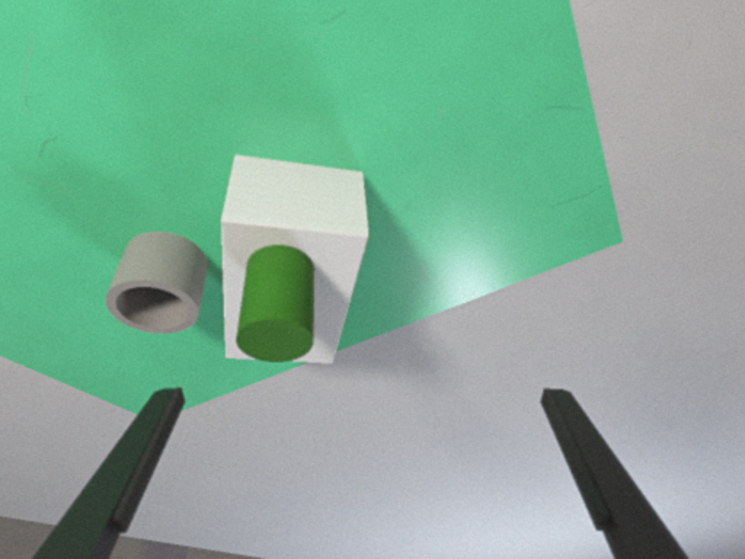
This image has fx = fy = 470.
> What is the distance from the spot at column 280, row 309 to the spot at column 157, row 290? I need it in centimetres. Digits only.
11.1
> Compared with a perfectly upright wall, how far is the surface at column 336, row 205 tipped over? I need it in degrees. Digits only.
0
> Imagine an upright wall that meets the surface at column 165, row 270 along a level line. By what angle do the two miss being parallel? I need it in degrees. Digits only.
1
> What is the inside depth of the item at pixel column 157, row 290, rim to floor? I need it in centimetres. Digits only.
2.8
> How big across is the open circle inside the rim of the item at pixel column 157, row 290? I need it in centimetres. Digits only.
3.0
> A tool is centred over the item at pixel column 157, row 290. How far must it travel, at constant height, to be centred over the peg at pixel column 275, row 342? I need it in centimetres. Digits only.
6.9
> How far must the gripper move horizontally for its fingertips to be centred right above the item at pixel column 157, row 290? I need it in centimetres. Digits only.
10.8
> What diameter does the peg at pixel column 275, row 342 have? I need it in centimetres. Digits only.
2.6
